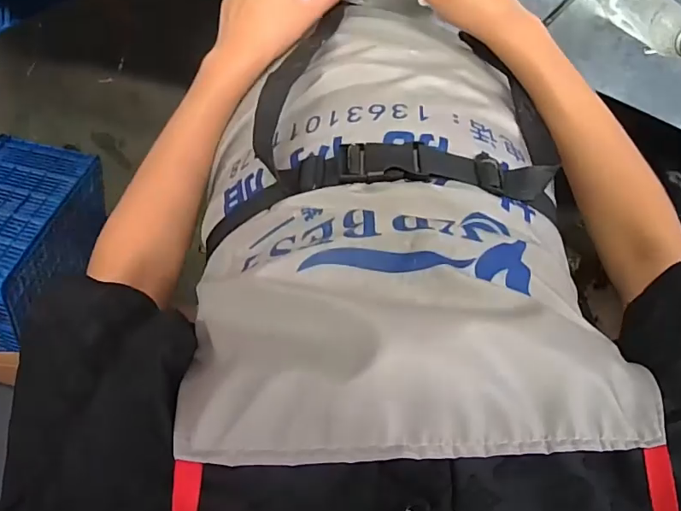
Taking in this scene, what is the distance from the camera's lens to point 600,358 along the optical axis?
0.214m

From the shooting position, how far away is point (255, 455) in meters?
0.185

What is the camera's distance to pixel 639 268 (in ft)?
1.220

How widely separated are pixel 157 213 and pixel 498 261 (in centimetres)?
25.3

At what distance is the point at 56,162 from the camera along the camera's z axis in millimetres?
1542

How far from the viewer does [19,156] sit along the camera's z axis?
1.531 m

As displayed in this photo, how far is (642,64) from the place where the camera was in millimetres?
563

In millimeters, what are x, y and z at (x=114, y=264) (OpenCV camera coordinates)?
(-169, 11, 371)

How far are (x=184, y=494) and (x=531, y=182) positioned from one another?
11.47 inches

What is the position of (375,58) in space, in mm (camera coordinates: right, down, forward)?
(31, -159, 409)

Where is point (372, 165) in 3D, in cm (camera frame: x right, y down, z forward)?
(2.0, -5.6, 32.8)

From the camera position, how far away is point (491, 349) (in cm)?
20.4

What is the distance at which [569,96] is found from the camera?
388mm

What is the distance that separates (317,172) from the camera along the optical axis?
342 millimetres

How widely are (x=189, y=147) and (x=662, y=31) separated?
1.531 ft
